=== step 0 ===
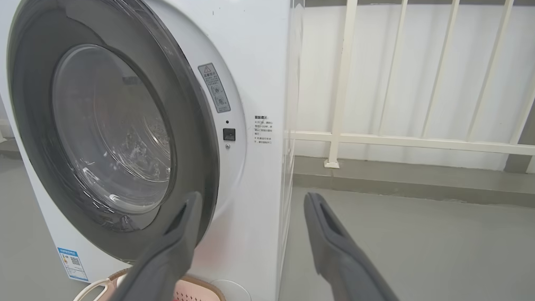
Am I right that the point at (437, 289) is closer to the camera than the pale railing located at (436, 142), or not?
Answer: Yes.
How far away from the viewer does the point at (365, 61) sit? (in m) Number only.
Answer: 1.39
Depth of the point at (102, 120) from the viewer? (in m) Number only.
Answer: 0.54
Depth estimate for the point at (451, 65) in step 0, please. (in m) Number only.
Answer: 1.31
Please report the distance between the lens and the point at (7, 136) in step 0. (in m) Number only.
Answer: 1.76
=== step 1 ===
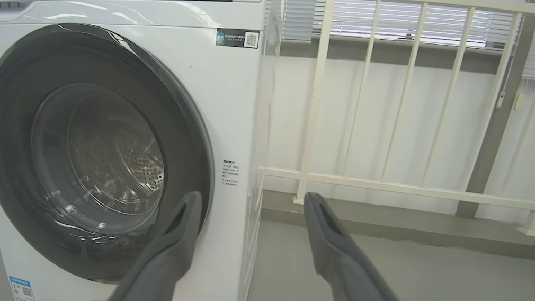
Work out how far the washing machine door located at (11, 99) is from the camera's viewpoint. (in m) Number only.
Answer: 0.46
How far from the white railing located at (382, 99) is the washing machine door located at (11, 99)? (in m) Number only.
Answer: 1.48
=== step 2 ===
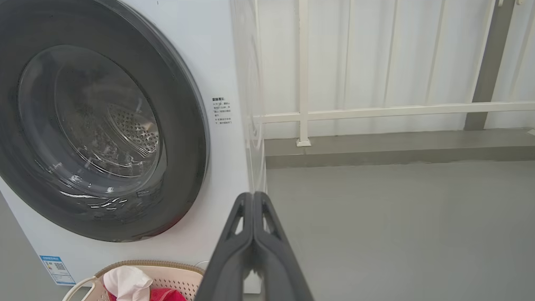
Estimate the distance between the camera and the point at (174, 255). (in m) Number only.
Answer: 0.60
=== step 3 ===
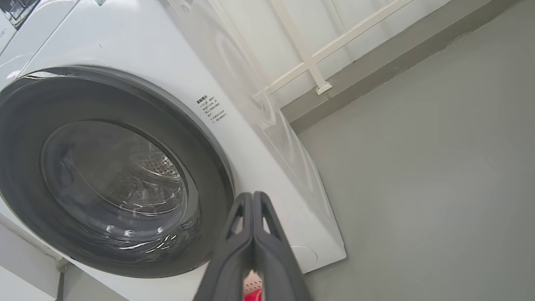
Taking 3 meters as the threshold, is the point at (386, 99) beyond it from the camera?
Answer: No.
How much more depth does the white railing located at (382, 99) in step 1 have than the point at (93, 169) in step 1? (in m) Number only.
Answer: 0.91
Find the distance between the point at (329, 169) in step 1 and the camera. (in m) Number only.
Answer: 1.55
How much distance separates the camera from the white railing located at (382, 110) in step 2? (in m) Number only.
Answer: 1.45
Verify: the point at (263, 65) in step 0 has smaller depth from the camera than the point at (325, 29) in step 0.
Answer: Yes.
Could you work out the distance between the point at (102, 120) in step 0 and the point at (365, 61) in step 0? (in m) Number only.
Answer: 1.25
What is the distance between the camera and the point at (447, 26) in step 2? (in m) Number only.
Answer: 1.38
